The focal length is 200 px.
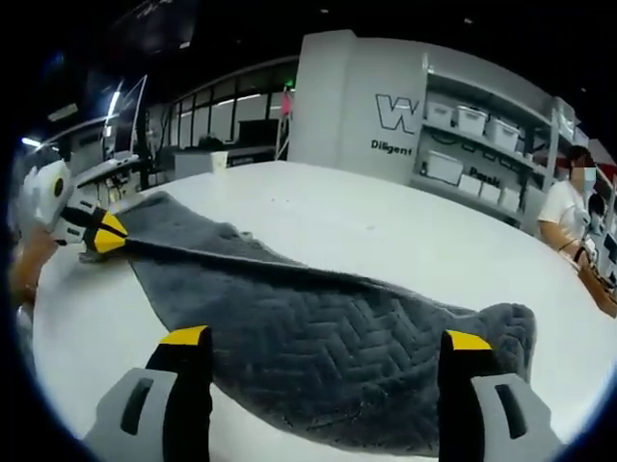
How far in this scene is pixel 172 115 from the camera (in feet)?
13.893

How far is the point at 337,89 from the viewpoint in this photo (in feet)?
6.735

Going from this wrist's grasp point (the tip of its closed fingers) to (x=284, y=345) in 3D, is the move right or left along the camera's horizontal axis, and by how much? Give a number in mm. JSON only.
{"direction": "left", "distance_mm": 39}

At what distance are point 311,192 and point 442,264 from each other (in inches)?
14.73

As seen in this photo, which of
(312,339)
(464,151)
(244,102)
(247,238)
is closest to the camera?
(312,339)

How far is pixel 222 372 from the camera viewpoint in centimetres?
11.4

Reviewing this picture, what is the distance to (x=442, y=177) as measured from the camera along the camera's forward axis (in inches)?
69.69

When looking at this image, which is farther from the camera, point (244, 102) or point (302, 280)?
point (244, 102)

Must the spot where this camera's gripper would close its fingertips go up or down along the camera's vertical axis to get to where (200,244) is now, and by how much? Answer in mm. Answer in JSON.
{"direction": "up", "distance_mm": 48}

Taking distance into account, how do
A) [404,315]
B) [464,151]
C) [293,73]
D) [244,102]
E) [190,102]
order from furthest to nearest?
[190,102]
[244,102]
[293,73]
[464,151]
[404,315]

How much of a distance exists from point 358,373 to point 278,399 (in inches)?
2.43

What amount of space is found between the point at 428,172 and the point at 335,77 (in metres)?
1.649

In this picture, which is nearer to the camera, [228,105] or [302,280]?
[302,280]

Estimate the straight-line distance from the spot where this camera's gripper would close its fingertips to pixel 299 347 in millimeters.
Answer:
45

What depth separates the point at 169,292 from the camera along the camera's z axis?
0.169 metres

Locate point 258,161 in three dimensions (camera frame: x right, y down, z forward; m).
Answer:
(-0.806, -1.042, 2.479)

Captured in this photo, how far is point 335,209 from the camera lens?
0.449 meters

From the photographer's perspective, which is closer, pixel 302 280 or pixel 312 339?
pixel 312 339

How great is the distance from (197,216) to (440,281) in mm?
425

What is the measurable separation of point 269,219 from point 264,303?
20.8 centimetres

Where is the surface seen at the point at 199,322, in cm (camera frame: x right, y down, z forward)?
(-10.6, 7.3, 14.7)

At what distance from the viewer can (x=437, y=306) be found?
0.654 feet

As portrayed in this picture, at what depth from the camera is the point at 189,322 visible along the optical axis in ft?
0.473

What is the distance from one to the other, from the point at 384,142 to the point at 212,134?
12.954 ft

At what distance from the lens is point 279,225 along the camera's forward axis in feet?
1.132

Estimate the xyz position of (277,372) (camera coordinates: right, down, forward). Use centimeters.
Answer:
(-3.1, 9.6, 12.4)

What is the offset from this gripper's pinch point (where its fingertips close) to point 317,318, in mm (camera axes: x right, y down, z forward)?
(-13, 16, 48)
